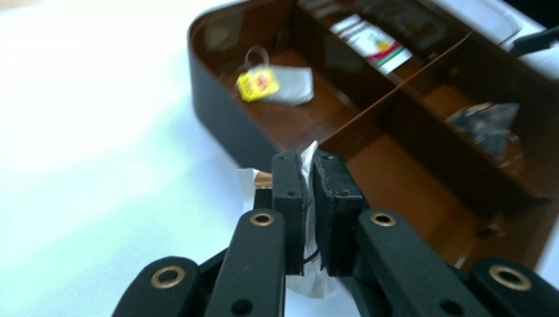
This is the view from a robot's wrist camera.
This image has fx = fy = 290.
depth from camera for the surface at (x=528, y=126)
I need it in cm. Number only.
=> 27.0
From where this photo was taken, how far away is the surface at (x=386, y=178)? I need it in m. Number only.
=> 0.230
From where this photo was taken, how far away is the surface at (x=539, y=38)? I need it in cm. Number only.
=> 35.4
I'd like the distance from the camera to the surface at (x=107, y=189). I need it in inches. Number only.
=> 7.4
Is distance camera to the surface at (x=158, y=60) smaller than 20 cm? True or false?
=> false
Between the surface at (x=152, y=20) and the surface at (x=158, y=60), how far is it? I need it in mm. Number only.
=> 56
